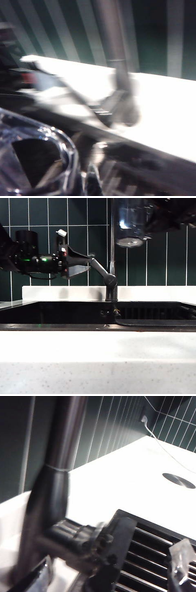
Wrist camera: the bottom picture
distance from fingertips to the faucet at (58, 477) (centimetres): 9.9
